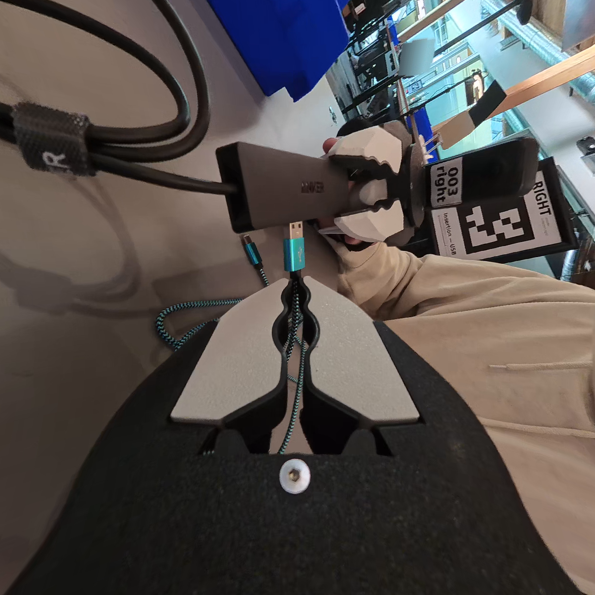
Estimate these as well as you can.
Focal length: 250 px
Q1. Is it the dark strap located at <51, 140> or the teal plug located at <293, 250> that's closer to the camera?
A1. The dark strap.

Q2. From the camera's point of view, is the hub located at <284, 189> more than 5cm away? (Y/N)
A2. Y.

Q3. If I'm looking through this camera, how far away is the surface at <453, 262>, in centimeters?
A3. About 45.6cm.

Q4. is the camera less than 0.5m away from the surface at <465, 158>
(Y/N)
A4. Y.

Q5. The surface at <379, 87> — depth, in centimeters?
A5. About 305.6cm.

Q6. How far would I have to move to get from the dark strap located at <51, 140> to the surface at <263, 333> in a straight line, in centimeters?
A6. About 7.3cm.

